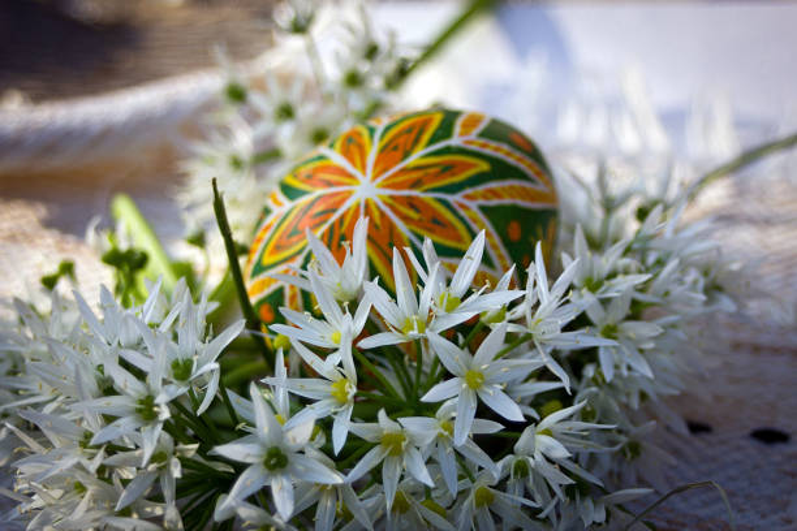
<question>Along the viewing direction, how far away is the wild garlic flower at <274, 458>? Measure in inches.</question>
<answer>5.7 inches, roughly.</answer>
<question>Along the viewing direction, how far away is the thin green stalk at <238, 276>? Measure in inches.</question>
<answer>6.5 inches, roughly.</answer>
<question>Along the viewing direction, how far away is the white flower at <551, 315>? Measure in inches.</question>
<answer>6.2 inches, roughly.</answer>
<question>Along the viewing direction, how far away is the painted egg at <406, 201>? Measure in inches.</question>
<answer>7.4 inches, roughly.</answer>
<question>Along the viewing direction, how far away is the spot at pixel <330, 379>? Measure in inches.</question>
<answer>6.0 inches, roughly.</answer>
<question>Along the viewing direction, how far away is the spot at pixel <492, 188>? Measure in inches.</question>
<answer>7.6 inches, roughly.</answer>
